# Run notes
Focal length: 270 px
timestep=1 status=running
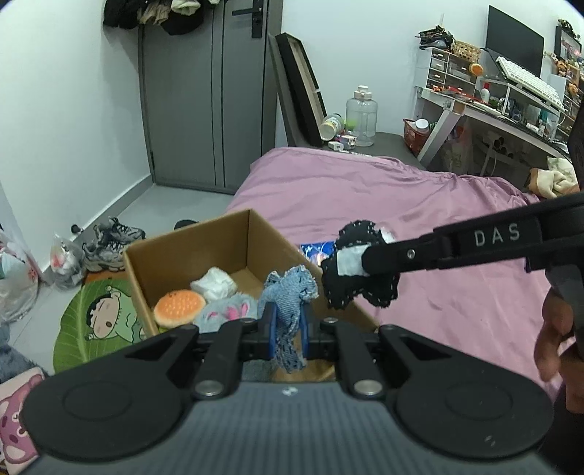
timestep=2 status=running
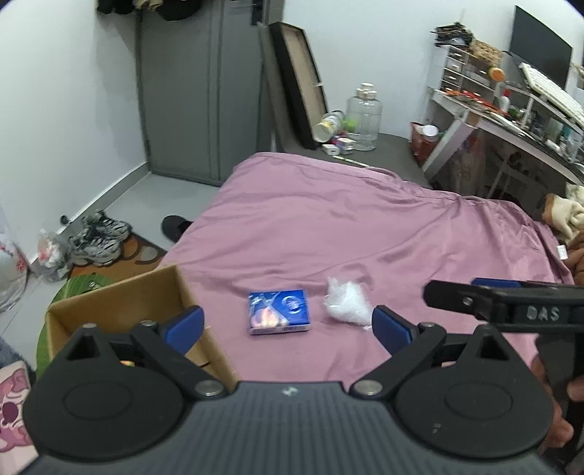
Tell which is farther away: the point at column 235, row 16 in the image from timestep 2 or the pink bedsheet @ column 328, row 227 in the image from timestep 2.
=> point at column 235, row 16 in the image from timestep 2
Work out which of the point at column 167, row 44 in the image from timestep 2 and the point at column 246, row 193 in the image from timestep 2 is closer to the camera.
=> point at column 246, row 193 in the image from timestep 2
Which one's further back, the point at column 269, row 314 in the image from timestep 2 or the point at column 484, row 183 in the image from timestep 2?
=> point at column 484, row 183 in the image from timestep 2
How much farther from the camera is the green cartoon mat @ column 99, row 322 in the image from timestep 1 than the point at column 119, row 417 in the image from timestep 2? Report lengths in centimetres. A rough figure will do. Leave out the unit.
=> 71
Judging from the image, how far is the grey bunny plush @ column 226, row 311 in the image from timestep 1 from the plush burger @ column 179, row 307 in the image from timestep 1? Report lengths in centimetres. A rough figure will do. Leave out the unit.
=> 5
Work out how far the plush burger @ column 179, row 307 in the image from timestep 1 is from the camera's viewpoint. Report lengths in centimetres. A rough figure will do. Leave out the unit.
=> 26
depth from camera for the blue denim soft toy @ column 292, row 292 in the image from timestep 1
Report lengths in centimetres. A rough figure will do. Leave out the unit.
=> 14
